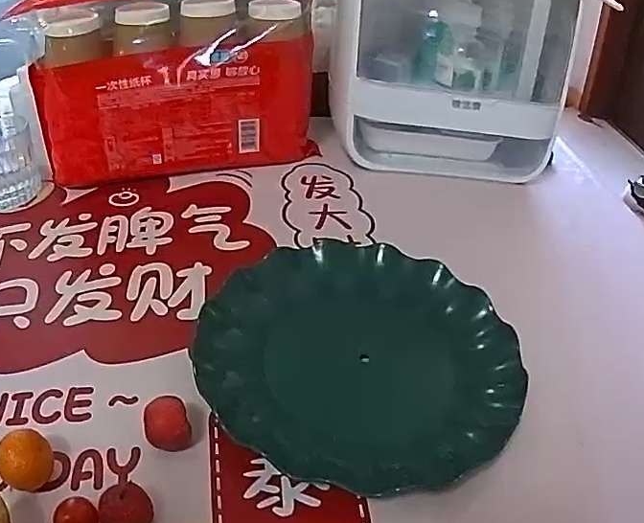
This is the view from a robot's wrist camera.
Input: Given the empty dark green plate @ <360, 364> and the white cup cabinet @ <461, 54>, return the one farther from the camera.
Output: The white cup cabinet
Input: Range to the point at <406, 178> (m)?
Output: 0.659 meters
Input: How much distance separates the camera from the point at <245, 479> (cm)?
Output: 34.2 centimeters
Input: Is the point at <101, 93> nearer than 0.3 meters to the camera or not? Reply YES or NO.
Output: NO
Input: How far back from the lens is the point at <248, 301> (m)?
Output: 0.445 meters
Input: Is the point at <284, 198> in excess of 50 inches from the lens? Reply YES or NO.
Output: NO
